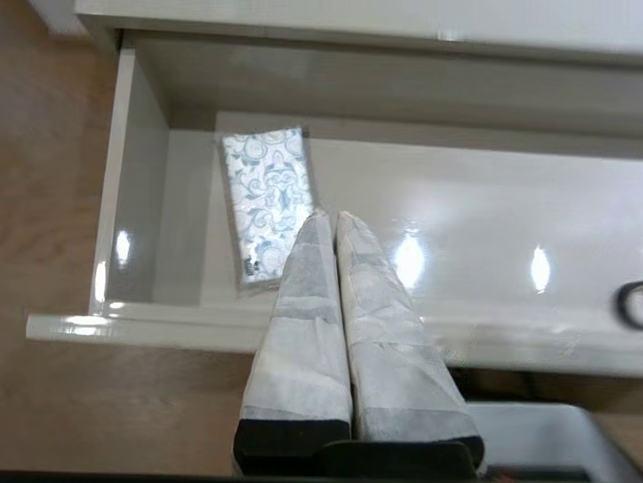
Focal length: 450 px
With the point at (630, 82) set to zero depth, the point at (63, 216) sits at 18.6 in.
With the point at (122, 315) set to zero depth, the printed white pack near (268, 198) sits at 6.1 in.
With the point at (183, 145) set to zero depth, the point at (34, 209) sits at 14.2 in.
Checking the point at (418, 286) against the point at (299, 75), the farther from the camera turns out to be the point at (418, 286).
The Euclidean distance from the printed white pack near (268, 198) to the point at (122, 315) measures 9.2 in.
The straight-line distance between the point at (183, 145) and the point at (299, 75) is 8.0 in.
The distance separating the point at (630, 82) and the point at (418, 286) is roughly 12.8 in.
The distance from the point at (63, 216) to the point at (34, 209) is 2.8 in.
